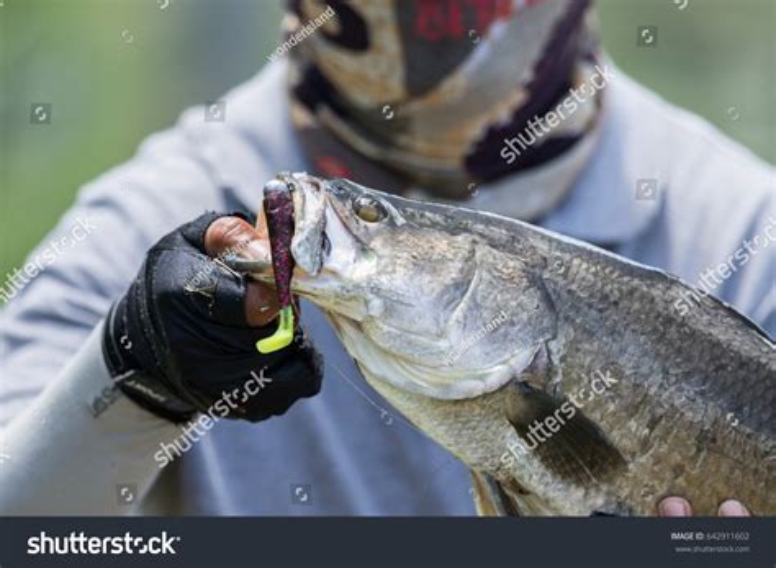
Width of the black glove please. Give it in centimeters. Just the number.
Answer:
11
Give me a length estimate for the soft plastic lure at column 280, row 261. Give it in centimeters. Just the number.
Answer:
8
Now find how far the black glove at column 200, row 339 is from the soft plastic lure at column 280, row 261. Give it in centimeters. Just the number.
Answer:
10
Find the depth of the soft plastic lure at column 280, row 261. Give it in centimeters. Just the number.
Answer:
111
